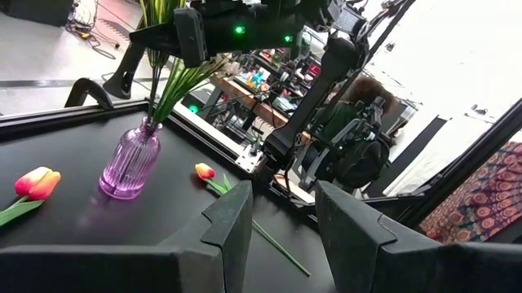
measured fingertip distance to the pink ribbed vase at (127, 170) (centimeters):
34.7
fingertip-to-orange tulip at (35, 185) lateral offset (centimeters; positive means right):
-27.8
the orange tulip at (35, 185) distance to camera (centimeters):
30.7
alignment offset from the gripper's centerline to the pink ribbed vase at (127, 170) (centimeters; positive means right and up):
-21.0, -10.7
